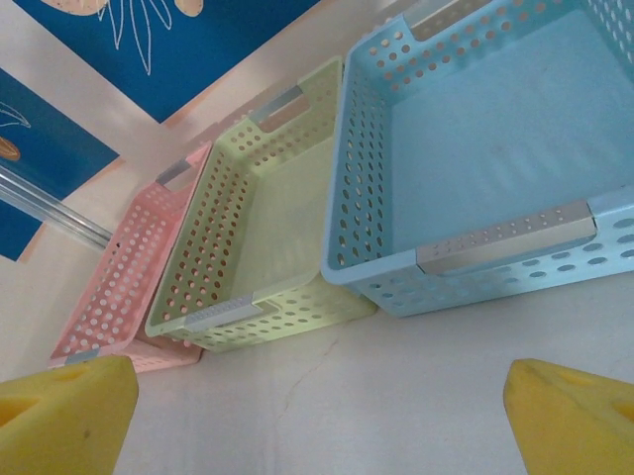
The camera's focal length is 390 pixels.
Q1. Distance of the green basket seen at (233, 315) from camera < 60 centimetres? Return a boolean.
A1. true

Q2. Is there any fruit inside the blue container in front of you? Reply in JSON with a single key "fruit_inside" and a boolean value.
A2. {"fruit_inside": false}

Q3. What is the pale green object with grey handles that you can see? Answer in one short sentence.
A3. It is an empty plastic basket.

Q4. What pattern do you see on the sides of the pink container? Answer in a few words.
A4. Rows of round holes

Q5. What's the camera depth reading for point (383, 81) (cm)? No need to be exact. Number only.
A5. 42

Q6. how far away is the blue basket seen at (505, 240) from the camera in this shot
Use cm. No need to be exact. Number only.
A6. 18

